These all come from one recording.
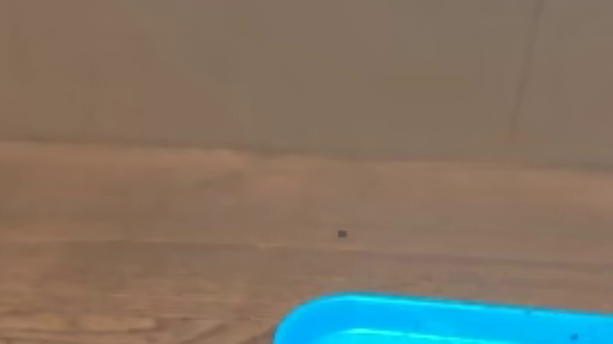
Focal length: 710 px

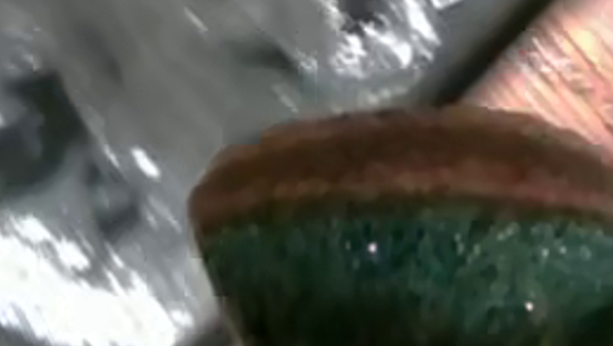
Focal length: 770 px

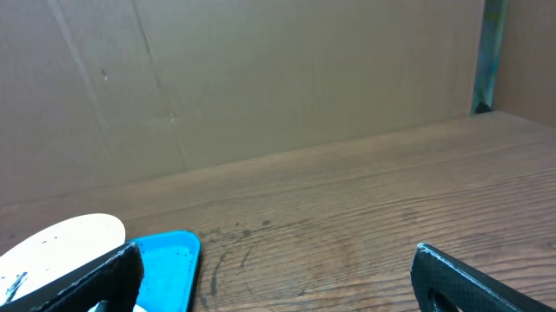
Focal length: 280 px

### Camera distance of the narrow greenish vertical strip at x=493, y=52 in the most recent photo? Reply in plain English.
That's 612 millimeters.

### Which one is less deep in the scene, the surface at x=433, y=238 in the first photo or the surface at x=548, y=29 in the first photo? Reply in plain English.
The surface at x=433, y=238 in the first photo is closer to the camera.

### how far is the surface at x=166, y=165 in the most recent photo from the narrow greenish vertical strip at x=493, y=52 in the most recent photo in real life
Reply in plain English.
768 millimeters or so.

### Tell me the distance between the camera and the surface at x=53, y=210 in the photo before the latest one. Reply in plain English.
That's 277 millimeters.

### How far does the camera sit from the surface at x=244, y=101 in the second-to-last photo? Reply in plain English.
I'd say 263 millimeters.

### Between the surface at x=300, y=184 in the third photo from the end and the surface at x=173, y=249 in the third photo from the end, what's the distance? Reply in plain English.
138 millimeters

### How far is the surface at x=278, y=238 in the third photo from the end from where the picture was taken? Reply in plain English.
I'd estimate 485 millimeters.

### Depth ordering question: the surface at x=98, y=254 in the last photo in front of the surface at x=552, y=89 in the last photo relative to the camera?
Yes

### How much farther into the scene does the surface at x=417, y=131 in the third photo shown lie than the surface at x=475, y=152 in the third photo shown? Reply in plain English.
Around 123 millimeters deeper.

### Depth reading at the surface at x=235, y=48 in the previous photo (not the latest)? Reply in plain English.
About 258 millimeters.

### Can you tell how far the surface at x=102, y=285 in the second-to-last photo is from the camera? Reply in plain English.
Approximately 287 millimeters.

